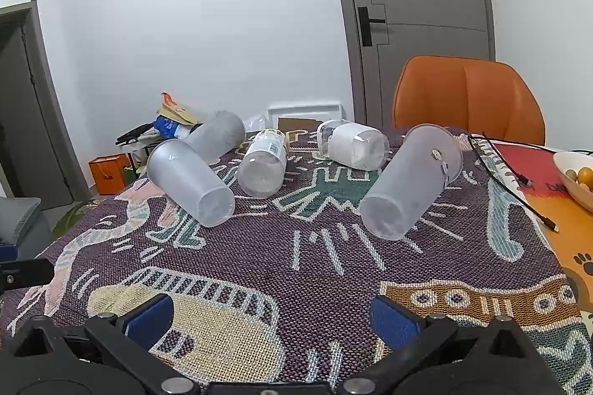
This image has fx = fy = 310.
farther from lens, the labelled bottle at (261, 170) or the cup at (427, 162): The labelled bottle.
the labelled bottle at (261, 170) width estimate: 5.5 centimeters.
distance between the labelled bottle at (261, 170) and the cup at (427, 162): 20.1 centimeters.
